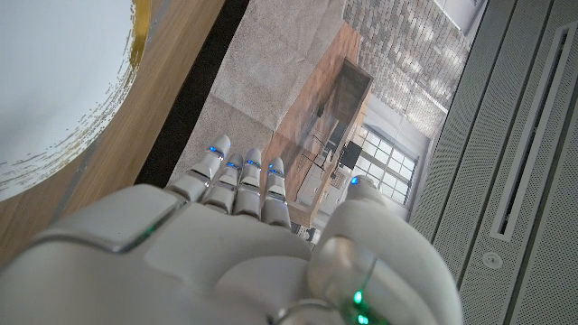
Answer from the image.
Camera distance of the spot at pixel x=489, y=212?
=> Close to 108.8 centimeters.
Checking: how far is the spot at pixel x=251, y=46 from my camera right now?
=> Around 53.8 centimeters.
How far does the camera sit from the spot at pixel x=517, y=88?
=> Approximately 120.6 centimeters.
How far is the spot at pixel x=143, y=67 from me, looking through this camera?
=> I'd say 31.3 centimeters.
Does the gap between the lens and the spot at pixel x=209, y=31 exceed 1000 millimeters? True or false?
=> false
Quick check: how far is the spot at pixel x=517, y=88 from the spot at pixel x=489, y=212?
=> Best guess: 73.2 centimeters.
